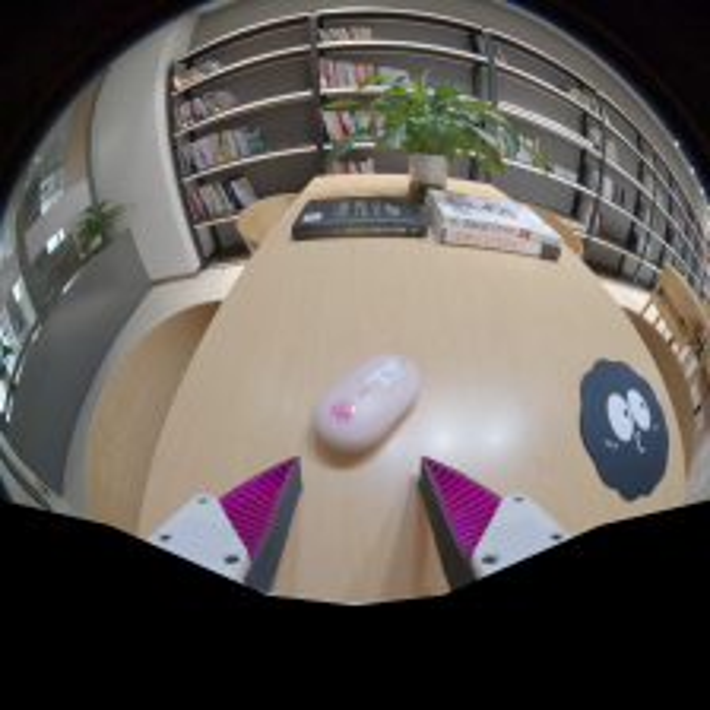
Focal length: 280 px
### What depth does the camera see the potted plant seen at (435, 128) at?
37.9 cm

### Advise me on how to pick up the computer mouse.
Grip it gently by its two long sides, without squeezing hard or pressing the buttons.

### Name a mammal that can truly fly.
A bat.

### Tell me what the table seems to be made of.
It seems to be made of light-coloured wood or a wood-look laminate.

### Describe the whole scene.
A light wooden table stands in a room lined with bookshelves, with some chairs around it. On the table are a pale pink computer mouse, a dark coaster-like mat with a cartoon face, some books and a potted plant. Two gripper fingers with magenta ridged pads reach in from the bottom of the view.

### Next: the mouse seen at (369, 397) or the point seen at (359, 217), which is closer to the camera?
the mouse

